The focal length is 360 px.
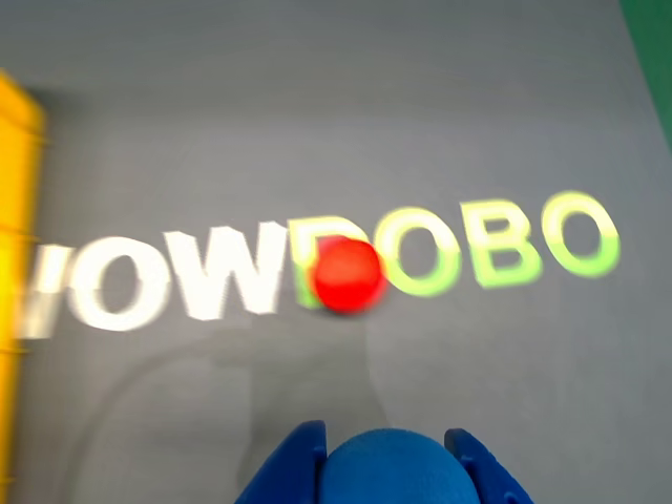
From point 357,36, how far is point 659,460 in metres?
0.26

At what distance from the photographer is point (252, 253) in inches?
6.90

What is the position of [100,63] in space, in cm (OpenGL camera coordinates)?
(-12.6, 10.4, -19.6)

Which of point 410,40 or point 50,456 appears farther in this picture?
point 410,40

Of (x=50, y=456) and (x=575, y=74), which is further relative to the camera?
(x=575, y=74)

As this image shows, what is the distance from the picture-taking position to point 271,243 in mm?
177

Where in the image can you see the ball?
[394, 474]

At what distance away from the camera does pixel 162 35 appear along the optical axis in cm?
20.0

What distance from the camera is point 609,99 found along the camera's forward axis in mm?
206

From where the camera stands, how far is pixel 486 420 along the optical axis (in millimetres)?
161

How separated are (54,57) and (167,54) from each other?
0.06 m

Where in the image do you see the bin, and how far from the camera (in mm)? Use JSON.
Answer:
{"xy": [16, 232], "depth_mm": 163}

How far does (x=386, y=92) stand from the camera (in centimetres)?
20.0

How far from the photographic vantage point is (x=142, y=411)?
0.16 metres

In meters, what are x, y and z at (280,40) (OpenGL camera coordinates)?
(-0.030, 0.122, -0.205)

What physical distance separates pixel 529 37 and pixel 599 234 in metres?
0.12

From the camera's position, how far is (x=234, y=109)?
0.19 m

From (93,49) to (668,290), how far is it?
325 mm
